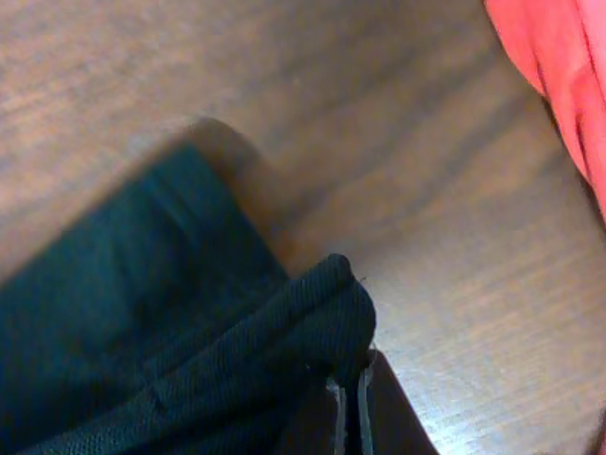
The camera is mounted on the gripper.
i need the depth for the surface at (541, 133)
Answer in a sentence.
It's about 163 millimeters away.
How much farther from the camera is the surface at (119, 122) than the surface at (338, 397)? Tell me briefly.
by 101 millimeters
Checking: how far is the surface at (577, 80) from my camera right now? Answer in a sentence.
It's 140 millimeters away.
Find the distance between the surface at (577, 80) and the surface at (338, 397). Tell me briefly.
roughly 123 millimeters
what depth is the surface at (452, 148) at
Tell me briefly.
Somewhere near 167 millimeters.
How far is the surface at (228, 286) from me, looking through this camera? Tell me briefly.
Roughly 171 millimeters.
